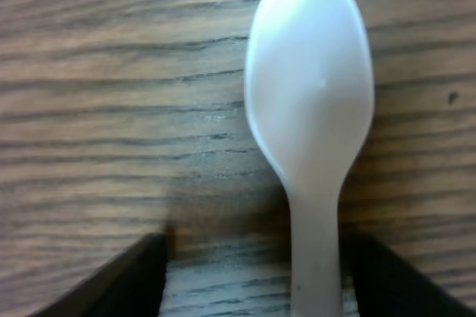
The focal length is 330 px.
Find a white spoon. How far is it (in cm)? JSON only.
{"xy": [309, 91], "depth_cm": 8.2}
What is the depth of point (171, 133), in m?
0.097
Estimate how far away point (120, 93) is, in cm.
9.7
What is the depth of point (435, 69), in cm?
9.0
